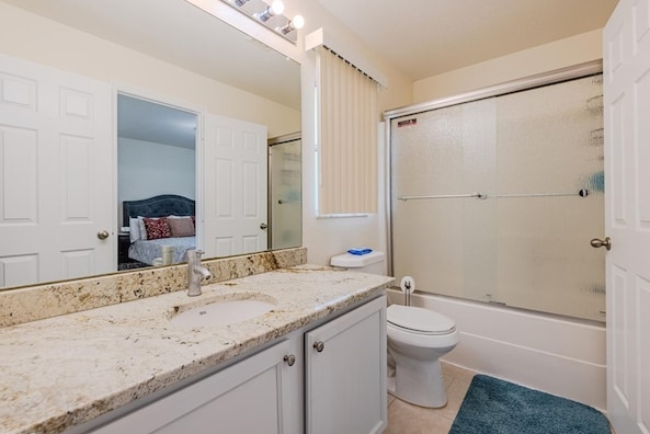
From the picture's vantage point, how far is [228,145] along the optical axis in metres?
1.36

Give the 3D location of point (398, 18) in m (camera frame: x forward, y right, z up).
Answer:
(1.99, 0.48, 1.31)

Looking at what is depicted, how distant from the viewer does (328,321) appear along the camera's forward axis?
1012mm

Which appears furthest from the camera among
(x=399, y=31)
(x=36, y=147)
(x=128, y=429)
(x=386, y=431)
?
(x=399, y=31)

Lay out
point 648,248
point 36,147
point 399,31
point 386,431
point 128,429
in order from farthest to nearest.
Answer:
1. point 399,31
2. point 386,431
3. point 648,248
4. point 36,147
5. point 128,429

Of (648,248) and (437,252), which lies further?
(437,252)

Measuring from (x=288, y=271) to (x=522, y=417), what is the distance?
141 centimetres

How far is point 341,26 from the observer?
2004 mm

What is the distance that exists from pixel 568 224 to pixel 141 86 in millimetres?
2315

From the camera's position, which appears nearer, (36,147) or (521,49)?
(36,147)

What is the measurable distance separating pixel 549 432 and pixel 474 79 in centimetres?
255

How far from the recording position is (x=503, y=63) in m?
2.55

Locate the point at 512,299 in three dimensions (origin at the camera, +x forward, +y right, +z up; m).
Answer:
(2.02, 1.22, -0.54)

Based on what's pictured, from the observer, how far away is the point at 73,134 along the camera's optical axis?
90 cm

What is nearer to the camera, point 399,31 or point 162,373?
point 162,373

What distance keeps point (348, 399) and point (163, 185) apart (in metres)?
1.04

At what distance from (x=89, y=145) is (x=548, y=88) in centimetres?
239

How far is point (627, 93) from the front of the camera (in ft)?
4.14

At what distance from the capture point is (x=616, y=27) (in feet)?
4.47

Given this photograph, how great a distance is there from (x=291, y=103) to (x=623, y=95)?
1473mm

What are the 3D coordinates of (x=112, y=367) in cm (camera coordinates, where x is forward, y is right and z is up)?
(57, -41, -29)

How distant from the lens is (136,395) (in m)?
0.52

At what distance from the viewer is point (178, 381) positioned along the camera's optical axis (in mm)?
608
